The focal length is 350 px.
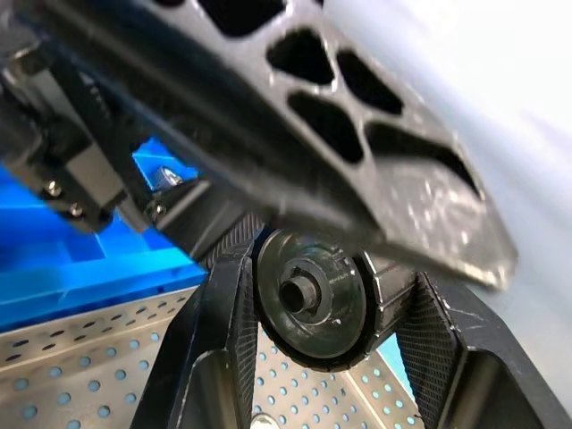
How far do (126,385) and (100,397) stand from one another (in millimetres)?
17

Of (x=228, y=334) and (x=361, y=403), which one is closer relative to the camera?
(x=228, y=334)

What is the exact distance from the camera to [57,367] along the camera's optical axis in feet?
0.705

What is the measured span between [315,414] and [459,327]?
0.266 m

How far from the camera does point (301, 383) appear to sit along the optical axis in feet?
0.976

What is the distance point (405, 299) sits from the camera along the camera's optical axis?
74 mm

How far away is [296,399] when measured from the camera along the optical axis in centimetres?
28.4

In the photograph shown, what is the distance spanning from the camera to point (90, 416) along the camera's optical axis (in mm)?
208

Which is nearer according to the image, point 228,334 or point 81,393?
point 228,334

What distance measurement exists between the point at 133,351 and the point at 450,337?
0.792 feet

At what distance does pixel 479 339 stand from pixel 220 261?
0.171 ft

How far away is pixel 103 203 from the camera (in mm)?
85

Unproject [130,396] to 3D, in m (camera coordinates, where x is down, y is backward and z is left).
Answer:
(0.117, -0.228, 0.098)

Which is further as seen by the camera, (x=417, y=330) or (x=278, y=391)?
(x=278, y=391)

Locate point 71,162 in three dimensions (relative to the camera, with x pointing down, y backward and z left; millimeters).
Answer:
(-12, -77, 46)

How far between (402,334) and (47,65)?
9.4cm

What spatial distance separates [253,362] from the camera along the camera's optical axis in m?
0.077

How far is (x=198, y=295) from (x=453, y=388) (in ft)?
0.160

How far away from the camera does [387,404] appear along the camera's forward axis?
0.316 metres

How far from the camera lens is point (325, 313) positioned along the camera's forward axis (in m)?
0.075

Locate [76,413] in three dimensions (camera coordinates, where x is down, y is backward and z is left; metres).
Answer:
(0.115, -0.205, 0.120)

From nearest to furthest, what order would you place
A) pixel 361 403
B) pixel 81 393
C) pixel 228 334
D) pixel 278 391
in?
pixel 228 334, pixel 81 393, pixel 278 391, pixel 361 403

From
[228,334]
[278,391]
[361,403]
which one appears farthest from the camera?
[361,403]
